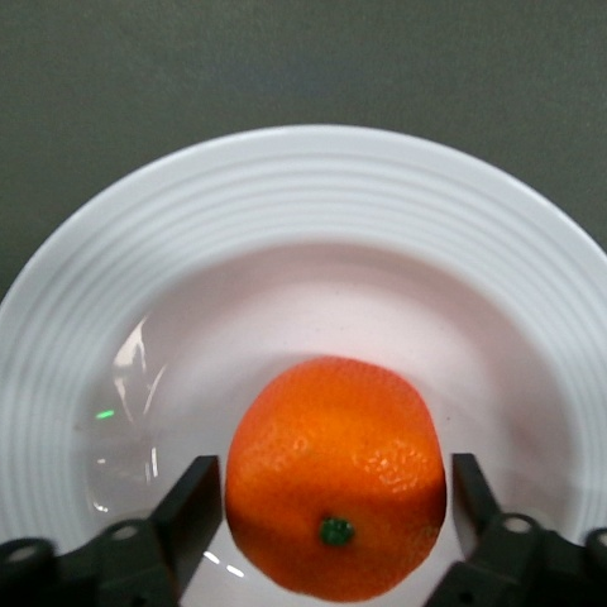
Can you see if the plate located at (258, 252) is left of the fingertips? Answer yes or no.

Yes

from the fingertips, is the orange under 3 centimeters away
Answer yes or no.

No

